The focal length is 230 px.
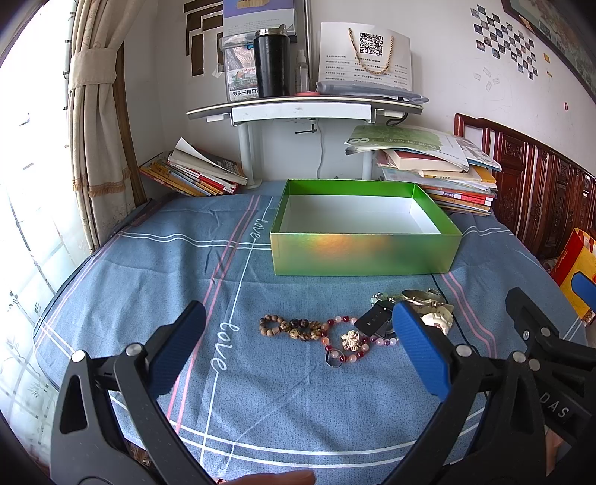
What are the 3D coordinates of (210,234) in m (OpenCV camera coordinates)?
(-0.173, -0.005, 0.433)

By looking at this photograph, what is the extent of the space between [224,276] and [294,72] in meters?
0.458

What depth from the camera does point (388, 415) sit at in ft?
0.498

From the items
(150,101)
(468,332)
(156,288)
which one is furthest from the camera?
(150,101)

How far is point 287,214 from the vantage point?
0.430 metres

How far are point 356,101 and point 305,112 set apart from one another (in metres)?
0.092

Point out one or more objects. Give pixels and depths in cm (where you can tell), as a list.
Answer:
- wooden bead bracelet (291,328)
- green box (365,254): 29.4 cm

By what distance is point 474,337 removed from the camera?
0.667 ft

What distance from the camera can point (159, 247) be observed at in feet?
1.313

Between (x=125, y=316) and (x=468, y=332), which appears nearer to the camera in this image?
(x=468, y=332)

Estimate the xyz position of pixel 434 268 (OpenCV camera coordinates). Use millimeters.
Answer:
(207, 48, 302)

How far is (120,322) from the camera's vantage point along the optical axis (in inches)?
9.44

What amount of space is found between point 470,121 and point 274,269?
78.1 cm

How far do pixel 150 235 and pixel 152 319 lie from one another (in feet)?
0.836

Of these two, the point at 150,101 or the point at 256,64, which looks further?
the point at 150,101

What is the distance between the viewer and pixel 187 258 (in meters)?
0.361

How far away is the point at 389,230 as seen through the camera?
0.412m

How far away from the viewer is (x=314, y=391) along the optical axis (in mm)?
184
